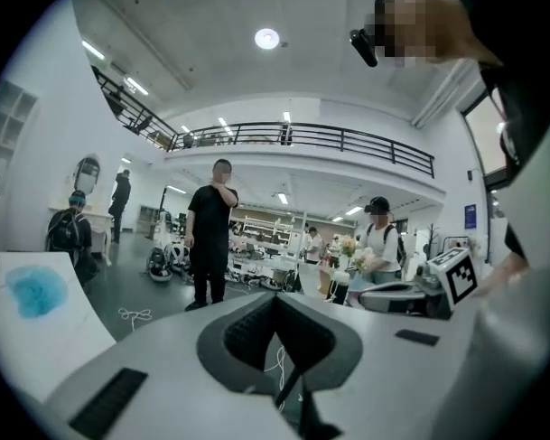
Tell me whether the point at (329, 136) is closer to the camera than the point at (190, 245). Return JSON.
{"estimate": false}
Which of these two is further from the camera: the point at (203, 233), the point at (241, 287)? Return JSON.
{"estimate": "point at (241, 287)"}
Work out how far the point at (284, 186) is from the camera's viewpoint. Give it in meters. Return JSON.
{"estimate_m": 4.51}
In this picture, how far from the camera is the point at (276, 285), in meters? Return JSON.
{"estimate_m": 2.39}
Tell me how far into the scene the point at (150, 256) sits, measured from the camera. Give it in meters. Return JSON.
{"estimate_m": 1.73}
